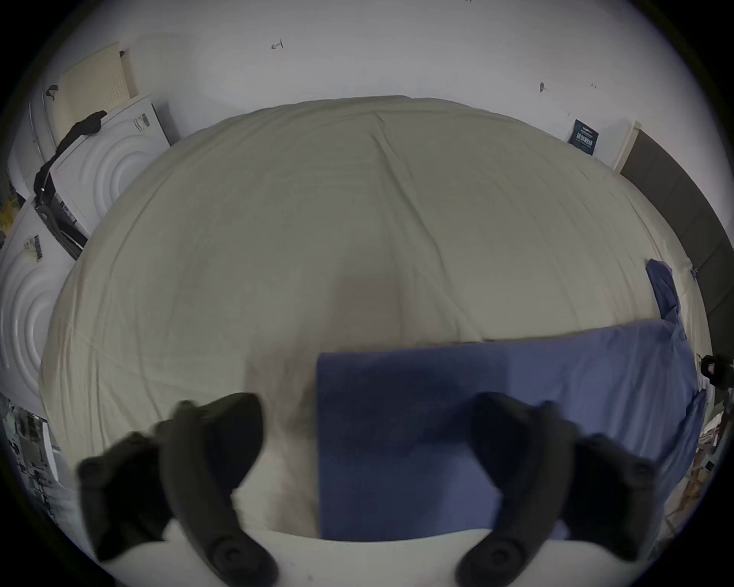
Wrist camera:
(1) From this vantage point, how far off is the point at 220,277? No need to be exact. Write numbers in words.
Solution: fifteen centimetres
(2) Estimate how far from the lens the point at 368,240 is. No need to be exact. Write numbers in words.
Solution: sixteen centimetres
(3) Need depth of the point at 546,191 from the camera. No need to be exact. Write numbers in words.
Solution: twenty-one centimetres
